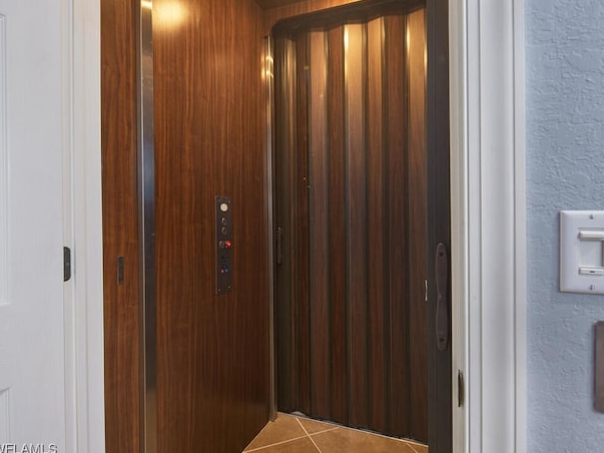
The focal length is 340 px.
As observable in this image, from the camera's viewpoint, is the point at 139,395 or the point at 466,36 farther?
the point at 139,395

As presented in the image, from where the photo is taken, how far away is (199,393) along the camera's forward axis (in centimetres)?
149

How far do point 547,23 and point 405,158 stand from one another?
1.41 metres

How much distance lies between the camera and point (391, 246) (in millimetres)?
1910

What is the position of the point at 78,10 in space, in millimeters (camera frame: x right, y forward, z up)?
(-655, 990, 633)

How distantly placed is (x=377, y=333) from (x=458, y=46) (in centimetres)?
170

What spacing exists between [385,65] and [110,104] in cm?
142

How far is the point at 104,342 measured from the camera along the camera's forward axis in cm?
109

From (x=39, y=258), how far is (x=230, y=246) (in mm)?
873

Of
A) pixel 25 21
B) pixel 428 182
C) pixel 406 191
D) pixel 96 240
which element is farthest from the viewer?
pixel 406 191

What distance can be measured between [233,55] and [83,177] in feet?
3.60

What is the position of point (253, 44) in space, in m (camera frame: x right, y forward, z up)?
(-0.28, 1.96, 1.05)

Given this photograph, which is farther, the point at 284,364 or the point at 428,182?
the point at 284,364

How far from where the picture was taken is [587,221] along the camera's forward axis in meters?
0.46

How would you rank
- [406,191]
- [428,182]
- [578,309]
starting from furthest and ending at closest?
[406,191] > [428,182] > [578,309]

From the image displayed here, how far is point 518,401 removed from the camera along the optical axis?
49 cm

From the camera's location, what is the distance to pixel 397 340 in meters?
1.92

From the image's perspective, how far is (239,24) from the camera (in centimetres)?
182

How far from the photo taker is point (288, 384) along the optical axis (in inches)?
84.6

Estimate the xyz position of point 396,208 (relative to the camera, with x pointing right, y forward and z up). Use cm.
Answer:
(52, 189, 10)

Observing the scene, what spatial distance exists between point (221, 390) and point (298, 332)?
62 cm

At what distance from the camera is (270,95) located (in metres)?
2.07

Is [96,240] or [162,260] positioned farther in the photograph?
[162,260]
